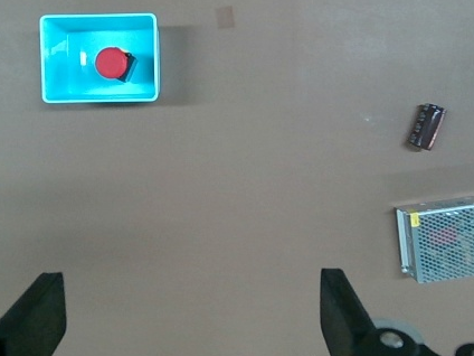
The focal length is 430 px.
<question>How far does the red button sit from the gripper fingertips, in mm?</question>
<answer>about 402 mm</answer>
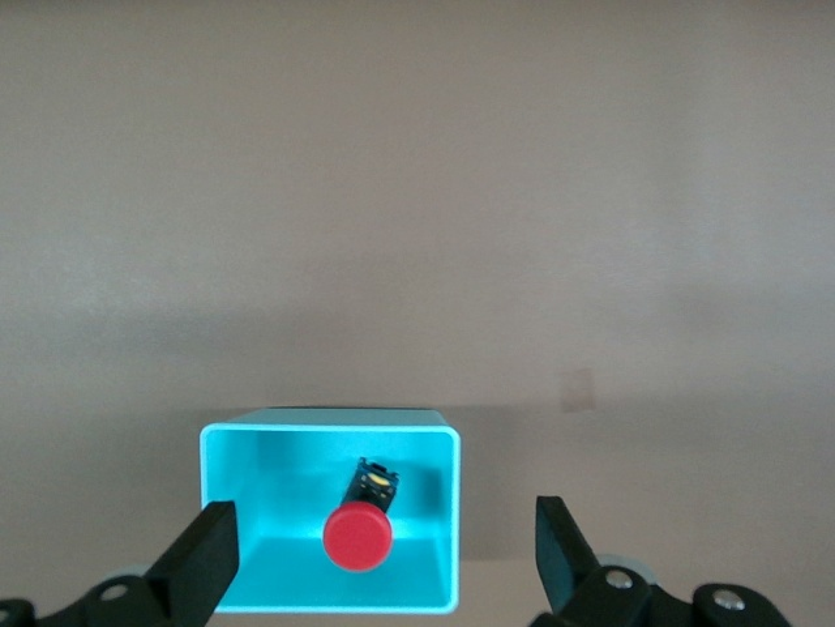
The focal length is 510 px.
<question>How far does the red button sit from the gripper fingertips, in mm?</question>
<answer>about 120 mm</answer>
